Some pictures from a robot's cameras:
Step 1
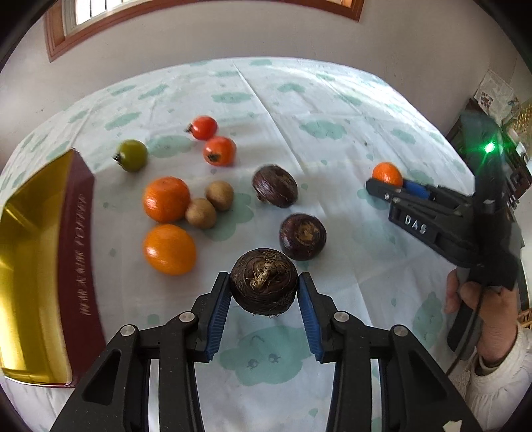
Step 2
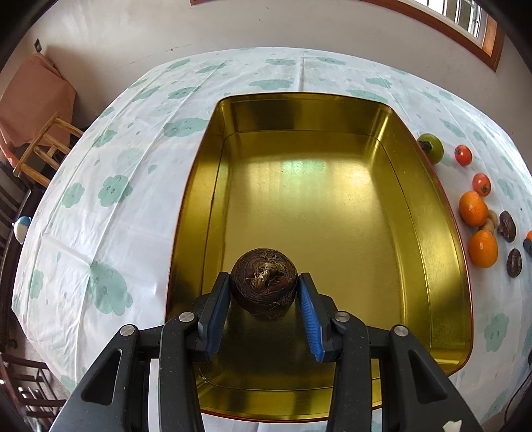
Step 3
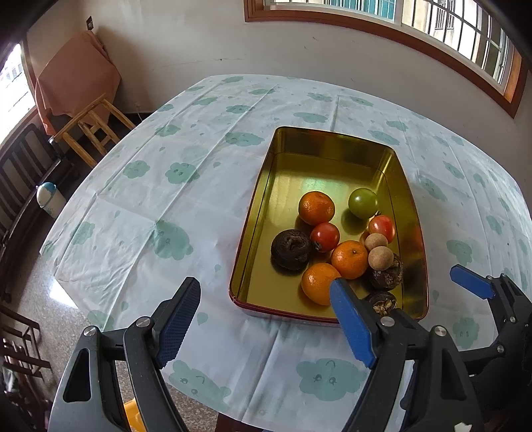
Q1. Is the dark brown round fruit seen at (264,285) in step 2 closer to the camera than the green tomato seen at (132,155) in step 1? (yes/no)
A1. yes

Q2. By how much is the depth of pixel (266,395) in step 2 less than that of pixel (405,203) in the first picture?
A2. 3.1 centimeters

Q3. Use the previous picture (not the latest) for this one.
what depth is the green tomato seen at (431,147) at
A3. 15.8 centimeters

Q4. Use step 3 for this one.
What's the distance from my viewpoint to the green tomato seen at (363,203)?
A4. 21.2 centimeters

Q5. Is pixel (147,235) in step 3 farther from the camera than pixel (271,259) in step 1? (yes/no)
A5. yes

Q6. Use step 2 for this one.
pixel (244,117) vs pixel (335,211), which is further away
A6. pixel (244,117)

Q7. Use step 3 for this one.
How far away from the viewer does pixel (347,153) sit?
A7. 27.1 centimeters

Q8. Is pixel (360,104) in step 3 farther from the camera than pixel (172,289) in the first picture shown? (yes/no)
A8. yes

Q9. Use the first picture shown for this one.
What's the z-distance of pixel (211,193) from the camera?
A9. 16.0 centimeters

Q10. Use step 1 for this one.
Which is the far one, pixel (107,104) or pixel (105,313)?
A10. pixel (107,104)

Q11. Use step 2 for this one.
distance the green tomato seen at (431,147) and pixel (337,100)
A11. 11.9 centimeters

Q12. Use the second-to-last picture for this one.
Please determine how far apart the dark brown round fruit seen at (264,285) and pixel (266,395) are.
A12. 7.9 centimeters

